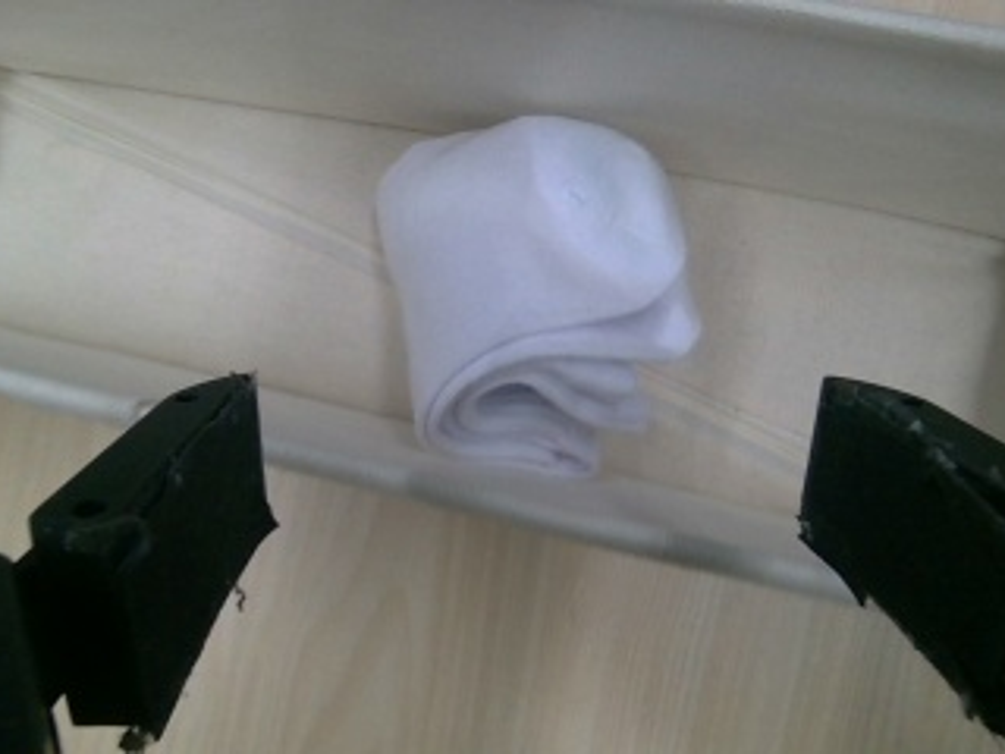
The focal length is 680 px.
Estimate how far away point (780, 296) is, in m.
0.21
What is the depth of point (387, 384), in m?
0.23
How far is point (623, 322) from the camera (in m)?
0.19
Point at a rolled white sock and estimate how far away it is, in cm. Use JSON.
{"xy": [532, 284], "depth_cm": 18.9}
